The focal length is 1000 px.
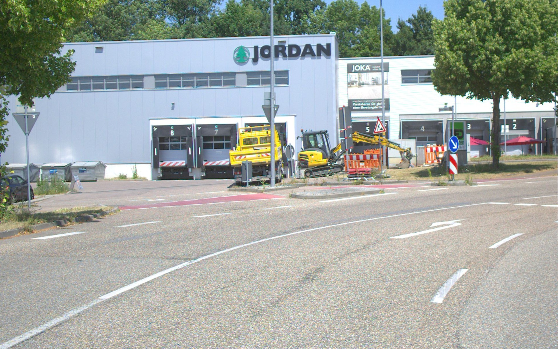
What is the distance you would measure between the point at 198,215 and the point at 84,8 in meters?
5.68

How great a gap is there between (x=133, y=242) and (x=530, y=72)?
30.3 meters

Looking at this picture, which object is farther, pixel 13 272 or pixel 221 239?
pixel 221 239

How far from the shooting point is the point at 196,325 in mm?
8783

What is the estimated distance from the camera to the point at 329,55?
79.3m

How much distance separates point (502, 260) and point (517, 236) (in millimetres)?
3737

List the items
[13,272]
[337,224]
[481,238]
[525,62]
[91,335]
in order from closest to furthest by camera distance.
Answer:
[91,335]
[13,272]
[481,238]
[337,224]
[525,62]

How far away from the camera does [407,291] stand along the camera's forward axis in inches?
424

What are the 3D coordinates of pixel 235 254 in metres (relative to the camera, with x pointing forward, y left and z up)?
(14.74, 0.62, -1.22)

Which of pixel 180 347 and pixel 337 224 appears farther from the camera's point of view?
pixel 337 224

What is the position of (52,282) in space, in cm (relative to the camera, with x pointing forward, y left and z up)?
(1166, 263, -130)

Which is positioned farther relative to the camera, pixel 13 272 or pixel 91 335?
pixel 13 272

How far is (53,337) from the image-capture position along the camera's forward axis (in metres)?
8.24

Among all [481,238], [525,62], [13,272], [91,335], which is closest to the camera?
[91,335]

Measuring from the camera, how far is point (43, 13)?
710 inches

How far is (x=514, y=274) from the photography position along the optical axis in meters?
12.3

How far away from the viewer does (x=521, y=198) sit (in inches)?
1113

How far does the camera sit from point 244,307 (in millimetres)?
9807

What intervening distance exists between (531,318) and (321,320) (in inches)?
75.5

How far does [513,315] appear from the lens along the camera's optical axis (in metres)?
9.27

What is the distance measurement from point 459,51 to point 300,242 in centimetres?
2885

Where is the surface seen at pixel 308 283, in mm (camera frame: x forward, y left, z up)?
(11561, -367, -1296)

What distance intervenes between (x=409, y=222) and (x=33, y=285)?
10.8m
